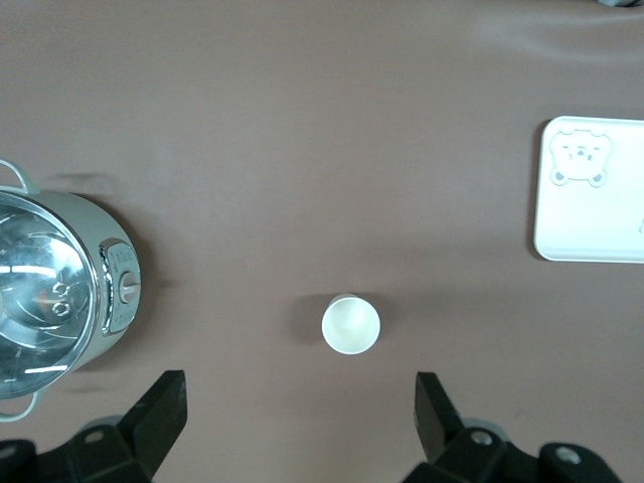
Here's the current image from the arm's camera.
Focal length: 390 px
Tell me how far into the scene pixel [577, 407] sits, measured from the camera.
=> 63.4 centimeters or so.
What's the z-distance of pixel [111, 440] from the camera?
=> The depth is 10.4 centimeters.
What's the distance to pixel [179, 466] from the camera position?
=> About 60.1 centimeters from the camera.
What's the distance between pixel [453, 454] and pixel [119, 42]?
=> I'd say 65.4 centimeters.
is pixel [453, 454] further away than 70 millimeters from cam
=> Yep
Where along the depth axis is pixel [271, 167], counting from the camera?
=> Pixel [271, 167] sits about 57.7 centimeters away.
